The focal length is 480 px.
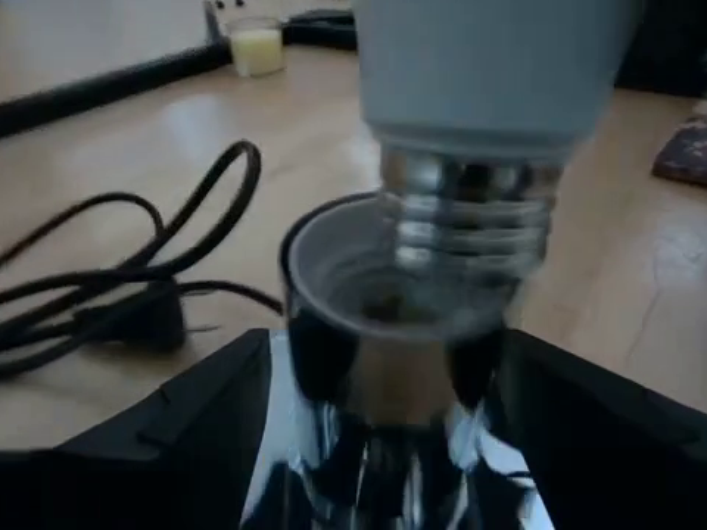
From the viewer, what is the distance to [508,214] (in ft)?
0.246

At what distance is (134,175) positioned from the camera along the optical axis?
284 mm

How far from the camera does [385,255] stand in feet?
0.279

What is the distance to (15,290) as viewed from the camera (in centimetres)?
18.3

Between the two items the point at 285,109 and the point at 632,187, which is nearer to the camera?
the point at 632,187

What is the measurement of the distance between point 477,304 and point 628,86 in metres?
0.402

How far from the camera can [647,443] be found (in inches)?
2.45

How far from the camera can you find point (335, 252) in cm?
8.8

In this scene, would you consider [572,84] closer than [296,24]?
Yes

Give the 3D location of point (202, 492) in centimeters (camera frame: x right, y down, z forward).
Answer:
(-2.2, 3.3, 6.7)

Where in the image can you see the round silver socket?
(373,317)

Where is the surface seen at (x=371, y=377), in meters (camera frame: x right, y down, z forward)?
(0.003, 0.019, 0.081)

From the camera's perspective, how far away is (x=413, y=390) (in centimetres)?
8.2

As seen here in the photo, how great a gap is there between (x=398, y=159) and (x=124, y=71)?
0.429 meters

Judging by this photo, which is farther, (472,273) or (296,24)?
(296,24)

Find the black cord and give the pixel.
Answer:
(86, 311)

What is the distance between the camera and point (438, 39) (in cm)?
6.4

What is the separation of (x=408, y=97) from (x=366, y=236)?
2.9 cm

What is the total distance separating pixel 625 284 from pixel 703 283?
0.104 feet
